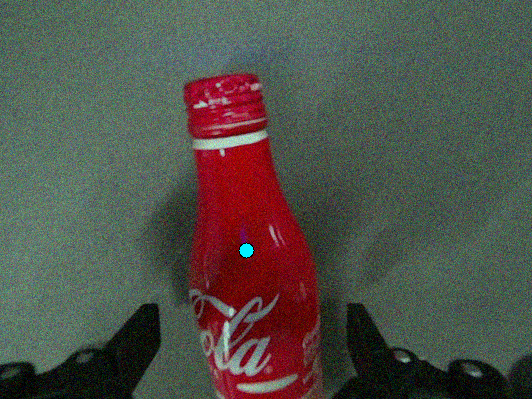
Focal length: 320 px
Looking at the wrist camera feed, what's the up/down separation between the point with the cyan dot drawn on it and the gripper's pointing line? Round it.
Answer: up: 4 cm
